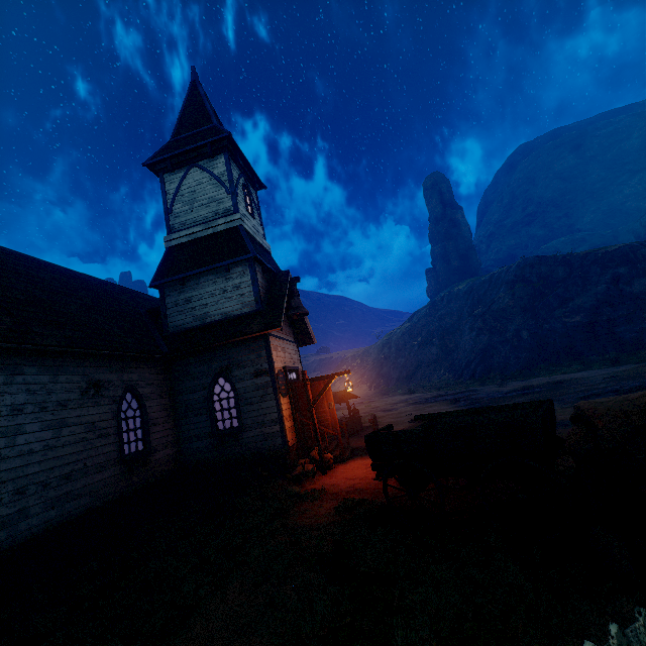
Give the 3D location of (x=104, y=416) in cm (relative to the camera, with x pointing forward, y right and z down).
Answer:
(897, -607, 259)

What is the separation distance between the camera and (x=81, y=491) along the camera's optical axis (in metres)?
7.86

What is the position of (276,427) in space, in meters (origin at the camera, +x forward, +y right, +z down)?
(11.00, -1.60, 3.56)

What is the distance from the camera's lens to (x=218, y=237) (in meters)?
12.9

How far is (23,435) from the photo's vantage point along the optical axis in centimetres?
696

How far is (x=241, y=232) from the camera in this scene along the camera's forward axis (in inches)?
496

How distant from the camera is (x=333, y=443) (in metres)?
12.8

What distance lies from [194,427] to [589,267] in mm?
36919

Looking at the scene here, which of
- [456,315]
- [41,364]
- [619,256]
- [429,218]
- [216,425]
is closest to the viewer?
[41,364]

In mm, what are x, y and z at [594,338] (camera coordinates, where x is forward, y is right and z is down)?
(26734, 22432, 1295)

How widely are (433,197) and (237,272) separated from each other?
228 feet

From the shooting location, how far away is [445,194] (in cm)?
6969

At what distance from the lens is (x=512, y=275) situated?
40625 mm

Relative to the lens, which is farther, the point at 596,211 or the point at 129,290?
the point at 596,211

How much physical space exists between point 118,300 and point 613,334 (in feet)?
113

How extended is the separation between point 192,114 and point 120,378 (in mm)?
12759

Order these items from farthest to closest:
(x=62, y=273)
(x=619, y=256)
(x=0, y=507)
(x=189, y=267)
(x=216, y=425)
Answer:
1. (x=619, y=256)
2. (x=62, y=273)
3. (x=189, y=267)
4. (x=216, y=425)
5. (x=0, y=507)

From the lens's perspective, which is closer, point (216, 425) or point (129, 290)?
point (216, 425)

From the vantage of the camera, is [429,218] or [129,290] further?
[429,218]

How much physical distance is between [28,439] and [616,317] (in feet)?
119

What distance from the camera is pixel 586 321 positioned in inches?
1104

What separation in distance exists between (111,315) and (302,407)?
25.7 ft

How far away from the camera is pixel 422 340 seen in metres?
50.2
